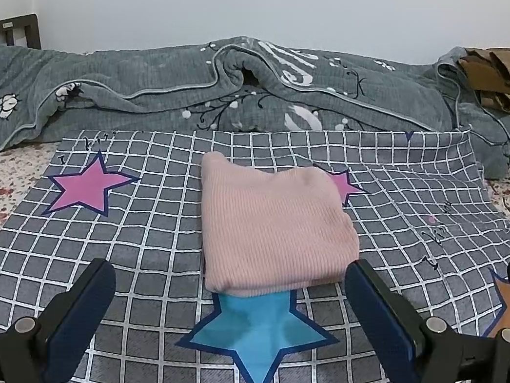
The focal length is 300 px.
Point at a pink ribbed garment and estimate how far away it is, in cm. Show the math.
Location: (273, 231)
Edges: (202, 225), (350, 219)
Apparent size = sqrt((350 - 202)^2 + (225 - 219)^2) = 148 px
True size: about 18.6 cm
Depth = focal length * true size / apparent size = 300 * 18.6 / 148 = 37.7 cm
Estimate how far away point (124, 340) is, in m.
0.291
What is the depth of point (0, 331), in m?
0.271
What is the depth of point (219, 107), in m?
0.677
